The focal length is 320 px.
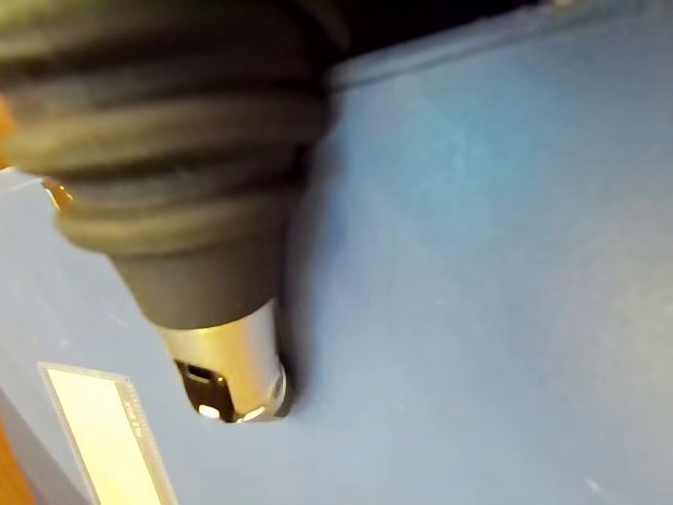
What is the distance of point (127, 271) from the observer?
0.272ft

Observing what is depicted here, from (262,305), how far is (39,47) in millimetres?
80

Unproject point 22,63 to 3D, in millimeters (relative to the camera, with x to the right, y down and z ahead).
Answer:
(-73, -48, 73)

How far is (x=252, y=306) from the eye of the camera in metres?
0.093

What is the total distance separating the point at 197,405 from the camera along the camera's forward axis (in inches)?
4.46

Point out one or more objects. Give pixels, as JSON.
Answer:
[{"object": "pale label", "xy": [100, 431]}]

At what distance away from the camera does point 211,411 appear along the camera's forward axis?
0.368 ft

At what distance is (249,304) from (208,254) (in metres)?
0.020

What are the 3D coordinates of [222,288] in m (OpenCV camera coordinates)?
(-0.028, 0.006, 0.084)

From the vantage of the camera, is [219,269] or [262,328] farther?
[262,328]

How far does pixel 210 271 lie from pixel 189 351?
0.033 metres

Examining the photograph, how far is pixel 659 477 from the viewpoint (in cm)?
12.9

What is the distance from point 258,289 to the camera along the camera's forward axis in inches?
3.54

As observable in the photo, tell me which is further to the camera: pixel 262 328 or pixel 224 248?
pixel 262 328

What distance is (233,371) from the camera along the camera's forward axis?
0.344 ft

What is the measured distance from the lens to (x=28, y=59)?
7.0cm
